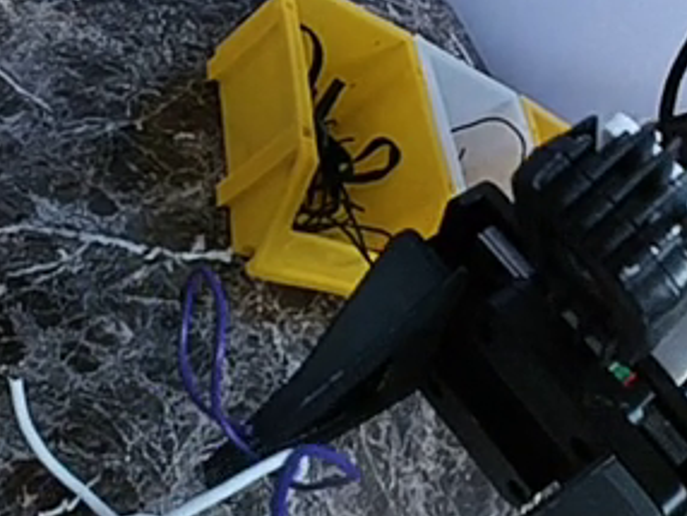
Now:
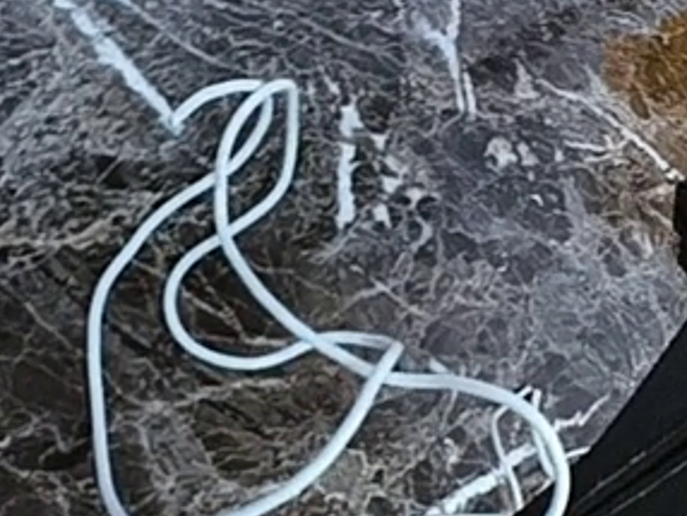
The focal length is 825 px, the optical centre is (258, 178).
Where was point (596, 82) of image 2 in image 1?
[44, 204]
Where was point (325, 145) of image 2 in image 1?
out of view
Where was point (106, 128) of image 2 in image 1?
out of view
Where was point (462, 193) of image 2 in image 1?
out of view
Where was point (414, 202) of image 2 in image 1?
out of view
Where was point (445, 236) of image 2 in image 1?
out of view
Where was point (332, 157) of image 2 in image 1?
out of view
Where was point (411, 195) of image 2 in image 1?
out of view
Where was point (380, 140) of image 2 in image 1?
out of view
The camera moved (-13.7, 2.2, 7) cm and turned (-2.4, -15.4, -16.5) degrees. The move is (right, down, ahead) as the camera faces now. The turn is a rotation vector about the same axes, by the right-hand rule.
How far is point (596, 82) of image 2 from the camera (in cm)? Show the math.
In image 1: (44, 204)
Lens distortion: too large to triangulate
Estimated depth ≈ 32.6 cm
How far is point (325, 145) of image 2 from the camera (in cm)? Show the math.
In image 1: out of view, so can't triangulate
Estimated depth ≈ 23.5 cm
